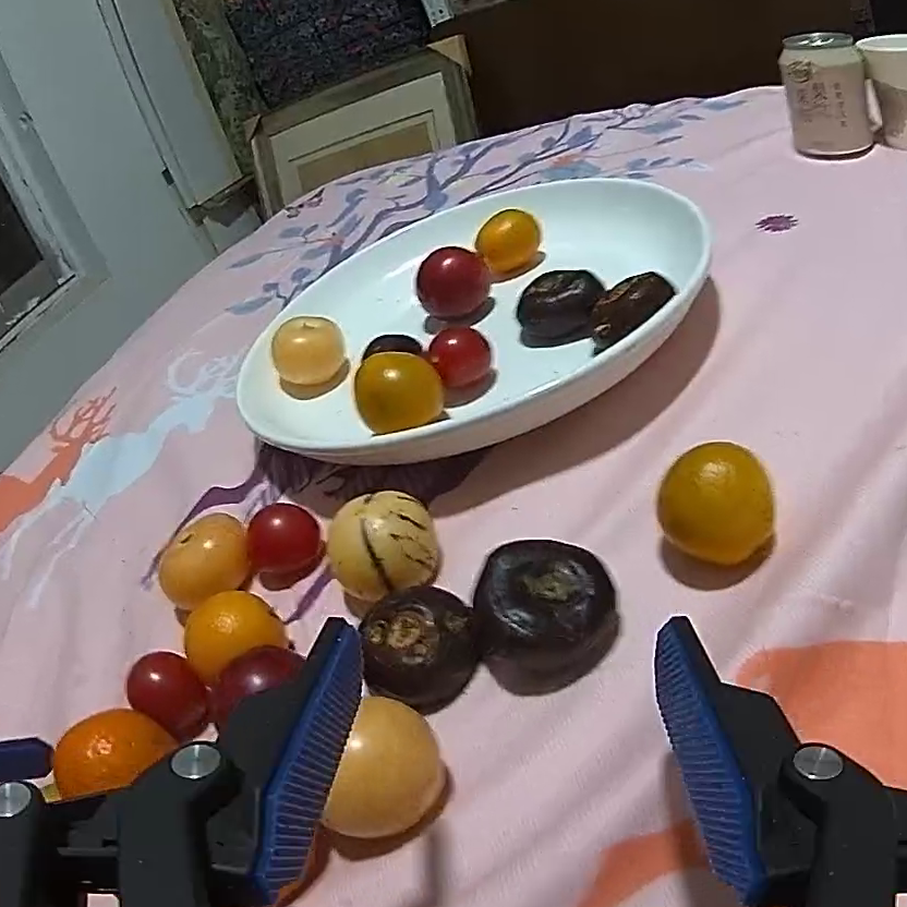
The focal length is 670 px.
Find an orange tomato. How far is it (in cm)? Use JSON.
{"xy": [399, 391], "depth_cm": 27.3}
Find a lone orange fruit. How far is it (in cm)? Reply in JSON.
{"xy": [717, 503], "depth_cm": 18.6}
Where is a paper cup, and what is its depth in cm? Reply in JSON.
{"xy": [906, 88], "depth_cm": 36.7}
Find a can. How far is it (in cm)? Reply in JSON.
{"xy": [826, 97], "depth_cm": 38.9}
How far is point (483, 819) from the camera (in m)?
0.16
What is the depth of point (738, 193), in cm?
41.1
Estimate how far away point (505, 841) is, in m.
0.15
